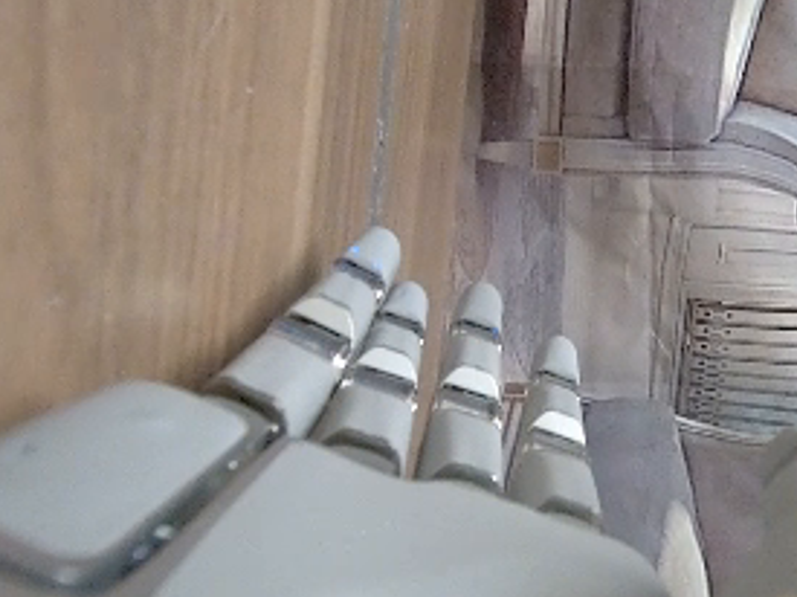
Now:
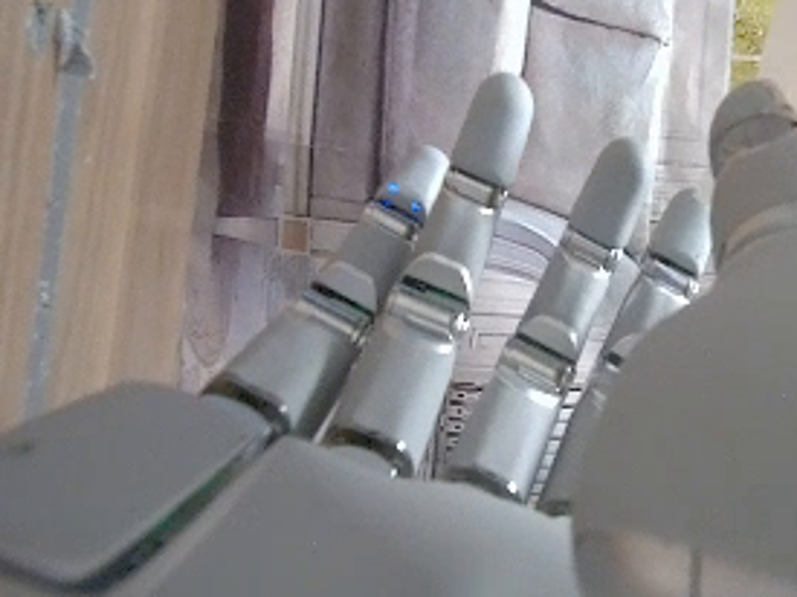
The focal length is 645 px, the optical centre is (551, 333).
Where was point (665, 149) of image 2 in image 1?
out of view
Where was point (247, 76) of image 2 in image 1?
[506, 4]
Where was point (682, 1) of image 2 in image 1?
out of view
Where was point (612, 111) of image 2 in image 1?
out of view
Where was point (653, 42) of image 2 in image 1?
out of view
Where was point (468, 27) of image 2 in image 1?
out of view
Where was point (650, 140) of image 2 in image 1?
out of view
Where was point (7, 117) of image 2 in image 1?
out of view
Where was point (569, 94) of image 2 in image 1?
out of view
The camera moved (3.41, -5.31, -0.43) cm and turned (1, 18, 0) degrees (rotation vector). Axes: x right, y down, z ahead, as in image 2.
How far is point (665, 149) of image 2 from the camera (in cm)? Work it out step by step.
Same point in image 1: out of view, so can't triangulate
Depth by eye ≈ 59.2 cm
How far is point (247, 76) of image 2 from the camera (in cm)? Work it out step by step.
Same point in image 1: (506, 4)
Lens distortion: small, but non-square pixels can throw off triangulation
Depth by eye ≈ 47.2 cm
